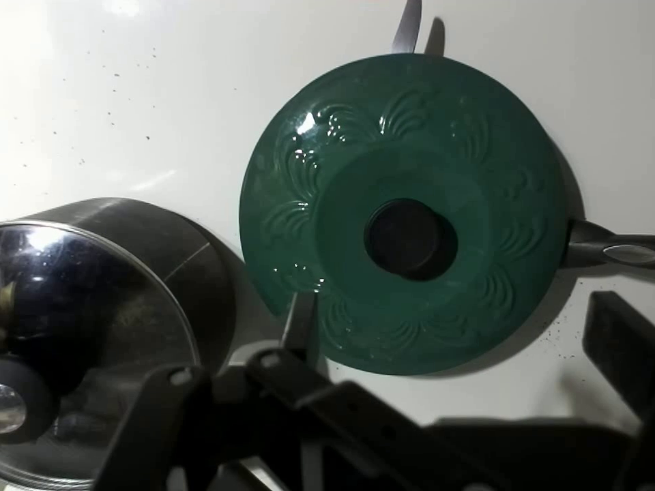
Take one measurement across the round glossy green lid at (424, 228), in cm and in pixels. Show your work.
Real size ≈ 23.5 cm
Edges: (280, 110), (528, 314)
Size in pixels = √((528 - 280)² + (314 - 110)²) = 321 px
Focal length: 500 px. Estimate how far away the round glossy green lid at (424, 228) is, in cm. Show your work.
Depth = focal length × real size / size in pixels = 500 × 23.5 / 321 = 36.6 cm
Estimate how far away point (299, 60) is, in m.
0.379
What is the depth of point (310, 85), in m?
0.344
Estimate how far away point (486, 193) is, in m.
0.344
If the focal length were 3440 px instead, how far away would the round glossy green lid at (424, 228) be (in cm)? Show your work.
Depth = focal length × real size / size in pixels = 3440 × 23.5 / 321 = 251.8 cm
